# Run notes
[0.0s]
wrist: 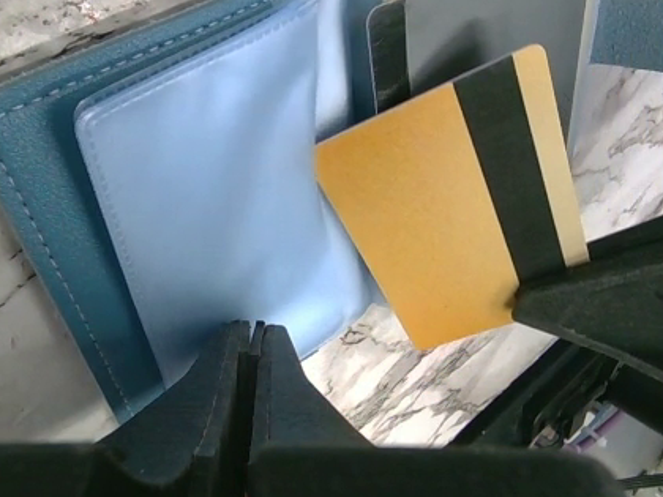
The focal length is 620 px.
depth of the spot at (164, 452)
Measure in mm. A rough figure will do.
approximately 72 millimetres

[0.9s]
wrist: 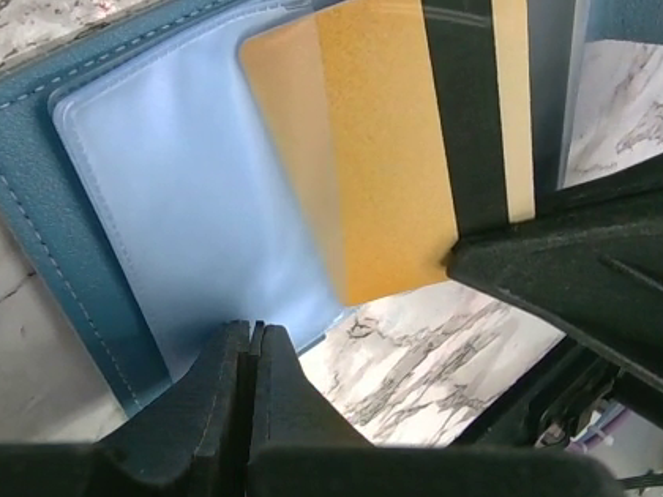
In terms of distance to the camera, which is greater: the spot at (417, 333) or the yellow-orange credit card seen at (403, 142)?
the spot at (417, 333)

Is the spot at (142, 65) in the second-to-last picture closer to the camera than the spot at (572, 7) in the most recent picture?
yes

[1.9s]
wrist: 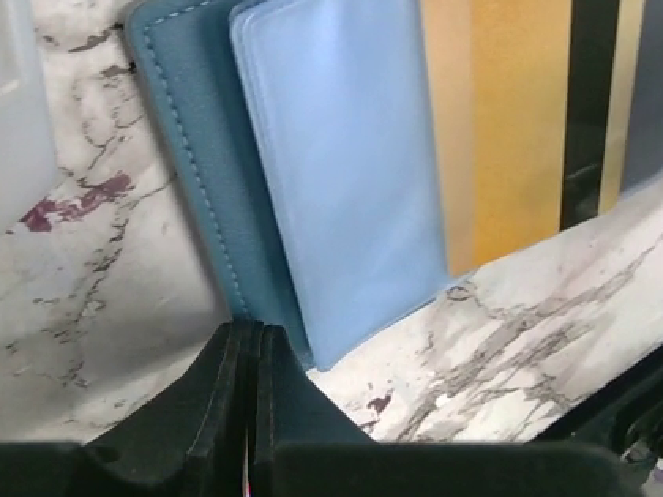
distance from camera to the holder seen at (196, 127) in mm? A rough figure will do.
approximately 117 millimetres

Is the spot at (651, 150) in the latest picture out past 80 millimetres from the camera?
yes

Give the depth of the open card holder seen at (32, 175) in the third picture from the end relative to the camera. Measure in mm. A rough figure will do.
approximately 98 millimetres

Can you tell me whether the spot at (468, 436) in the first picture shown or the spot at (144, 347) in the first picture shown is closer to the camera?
the spot at (144, 347) in the first picture shown

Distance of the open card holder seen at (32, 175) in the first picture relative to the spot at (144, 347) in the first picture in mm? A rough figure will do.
approximately 49 millimetres

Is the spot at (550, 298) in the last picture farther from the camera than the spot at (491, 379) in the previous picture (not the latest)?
no

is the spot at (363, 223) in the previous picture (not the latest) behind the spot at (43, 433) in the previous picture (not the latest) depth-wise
yes

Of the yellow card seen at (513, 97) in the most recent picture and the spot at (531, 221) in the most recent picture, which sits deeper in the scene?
the spot at (531, 221) in the most recent picture

